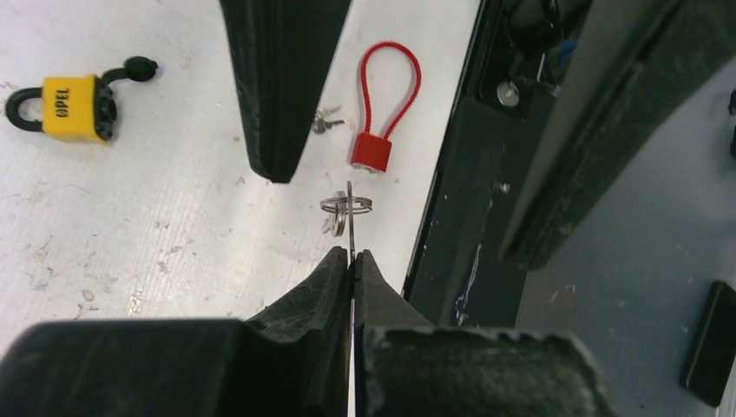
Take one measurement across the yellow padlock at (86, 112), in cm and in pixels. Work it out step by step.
Physical span ≈ 4.7 cm
Opposite edges: (78, 77), (93, 141)
Span in pixels = sqrt((93 - 78)^2 + (141 - 77)^2) = 66 px
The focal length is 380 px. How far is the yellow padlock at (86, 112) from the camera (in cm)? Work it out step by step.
Distance from the camera = focal length * physical span / span in pixels = 380 * 4.7 / 66 = 27.1 cm
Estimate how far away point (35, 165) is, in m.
0.283
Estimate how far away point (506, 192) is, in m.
0.418
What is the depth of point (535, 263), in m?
0.084
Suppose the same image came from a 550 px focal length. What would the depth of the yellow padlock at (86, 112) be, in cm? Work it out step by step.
Distance from the camera = focal length * physical span / span in pixels = 550 * 4.7 / 66 = 39.2 cm
